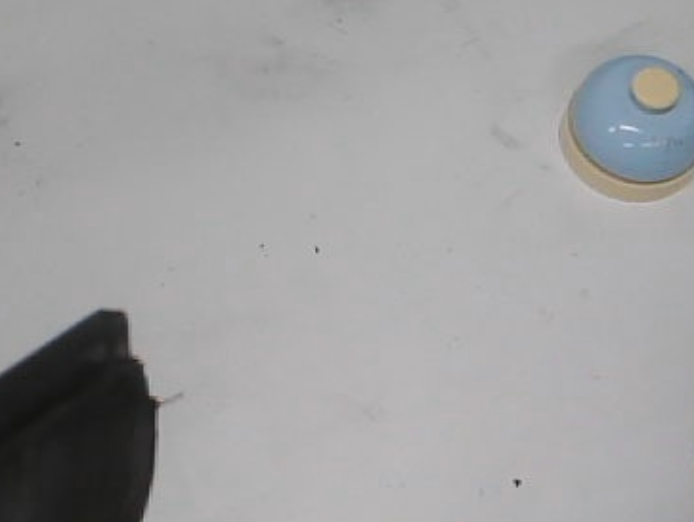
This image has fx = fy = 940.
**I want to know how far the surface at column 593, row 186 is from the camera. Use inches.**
15.5 in.

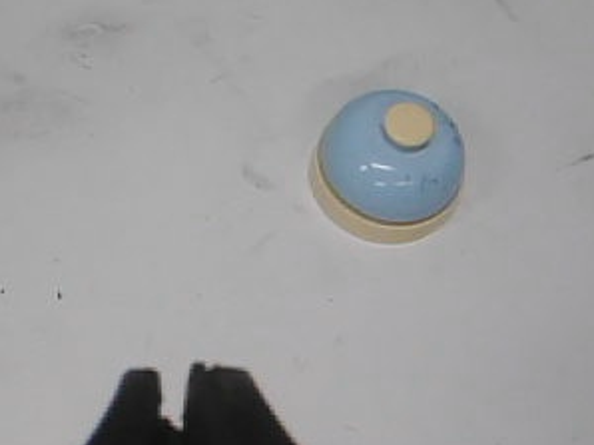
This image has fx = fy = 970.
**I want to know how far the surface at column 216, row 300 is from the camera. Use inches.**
15.2 in.

